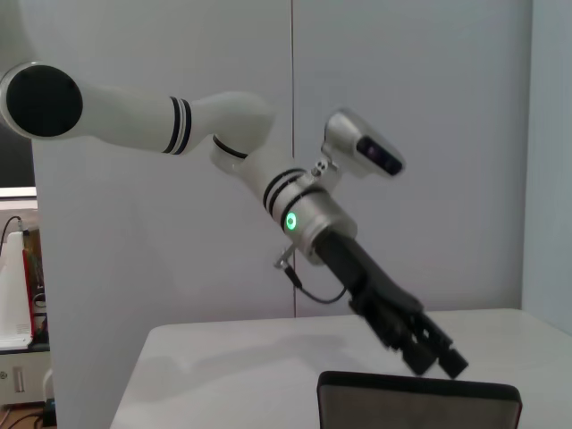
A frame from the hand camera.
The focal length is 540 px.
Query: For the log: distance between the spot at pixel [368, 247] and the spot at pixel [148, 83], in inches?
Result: 16.3 inches
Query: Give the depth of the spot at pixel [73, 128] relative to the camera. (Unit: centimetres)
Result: 45.0 centimetres
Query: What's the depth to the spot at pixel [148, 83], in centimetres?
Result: 78.3 centimetres
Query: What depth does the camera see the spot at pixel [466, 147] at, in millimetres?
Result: 853 millimetres
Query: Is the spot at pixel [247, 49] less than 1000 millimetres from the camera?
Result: yep
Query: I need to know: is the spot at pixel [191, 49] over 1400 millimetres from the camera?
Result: nope
